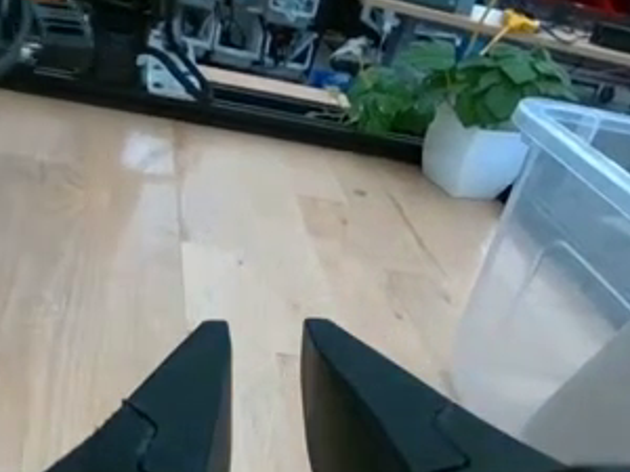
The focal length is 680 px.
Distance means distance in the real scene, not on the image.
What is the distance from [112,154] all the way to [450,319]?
271mm

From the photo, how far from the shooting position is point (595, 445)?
289 mm

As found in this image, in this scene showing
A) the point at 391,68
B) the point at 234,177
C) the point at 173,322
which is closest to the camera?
the point at 173,322

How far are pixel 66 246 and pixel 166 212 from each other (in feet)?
0.288

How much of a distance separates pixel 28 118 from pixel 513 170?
41.6cm

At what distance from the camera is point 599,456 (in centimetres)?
28.5

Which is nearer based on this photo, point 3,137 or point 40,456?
point 40,456

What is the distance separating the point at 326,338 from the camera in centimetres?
9.5

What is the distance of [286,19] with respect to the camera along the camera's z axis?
6.983 ft

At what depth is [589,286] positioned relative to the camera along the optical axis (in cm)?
30.2

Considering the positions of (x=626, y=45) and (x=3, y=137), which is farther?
(x=626, y=45)

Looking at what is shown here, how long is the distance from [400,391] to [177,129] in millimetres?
540

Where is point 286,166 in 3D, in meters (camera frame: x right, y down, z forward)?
(-0.027, -0.059, 0.586)

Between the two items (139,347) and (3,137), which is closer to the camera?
(139,347)

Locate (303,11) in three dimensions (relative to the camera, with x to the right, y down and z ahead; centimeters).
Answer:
(-4.4, -69.6, 212.5)

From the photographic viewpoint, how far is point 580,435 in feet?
0.979

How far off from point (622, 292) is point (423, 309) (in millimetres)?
178

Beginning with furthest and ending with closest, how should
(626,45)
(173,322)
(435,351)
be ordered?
(626,45) → (435,351) → (173,322)

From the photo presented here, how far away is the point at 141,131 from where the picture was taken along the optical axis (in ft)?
1.847

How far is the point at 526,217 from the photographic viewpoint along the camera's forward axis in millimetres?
347

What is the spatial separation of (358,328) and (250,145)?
0.831 feet

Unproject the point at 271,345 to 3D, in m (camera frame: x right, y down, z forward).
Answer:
(-0.024, 0.058, 0.365)

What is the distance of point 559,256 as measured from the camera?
1.055ft
